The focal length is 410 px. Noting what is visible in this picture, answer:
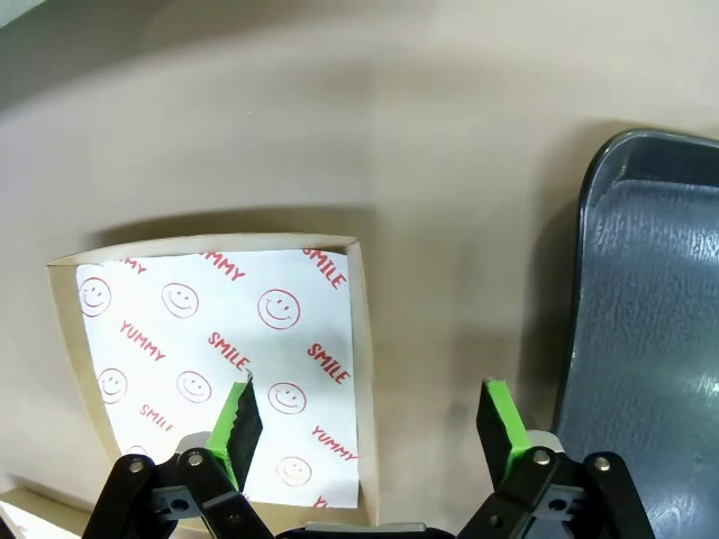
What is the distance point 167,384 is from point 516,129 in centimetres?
19.1

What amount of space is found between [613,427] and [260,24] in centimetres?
24.5

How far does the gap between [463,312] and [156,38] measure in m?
0.173

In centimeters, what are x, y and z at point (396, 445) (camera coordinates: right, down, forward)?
(1.7, 7.8, 18.2)

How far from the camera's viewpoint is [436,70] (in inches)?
5.36

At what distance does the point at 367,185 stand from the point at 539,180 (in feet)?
0.221

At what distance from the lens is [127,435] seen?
18.5 centimetres

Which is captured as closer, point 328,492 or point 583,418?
point 583,418

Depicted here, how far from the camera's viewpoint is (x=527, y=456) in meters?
0.095

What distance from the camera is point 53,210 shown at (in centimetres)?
15.8

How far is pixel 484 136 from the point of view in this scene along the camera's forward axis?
0.142m

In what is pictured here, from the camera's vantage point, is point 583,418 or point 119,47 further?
point 583,418

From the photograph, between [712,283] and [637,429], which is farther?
[637,429]

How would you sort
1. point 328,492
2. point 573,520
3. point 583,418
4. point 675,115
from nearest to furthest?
point 573,520
point 675,115
point 583,418
point 328,492

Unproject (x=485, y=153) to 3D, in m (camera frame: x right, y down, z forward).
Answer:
(0.047, -0.048, 0.144)

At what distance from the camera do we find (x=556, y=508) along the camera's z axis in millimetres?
89

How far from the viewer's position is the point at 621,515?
6.8cm

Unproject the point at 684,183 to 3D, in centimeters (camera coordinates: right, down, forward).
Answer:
(14.3, -4.3, 13.6)

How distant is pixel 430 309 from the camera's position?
0.532ft

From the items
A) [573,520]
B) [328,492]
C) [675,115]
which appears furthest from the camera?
[328,492]

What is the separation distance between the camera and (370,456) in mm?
184

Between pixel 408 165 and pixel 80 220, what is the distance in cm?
15.0

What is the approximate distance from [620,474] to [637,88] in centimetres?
14.9
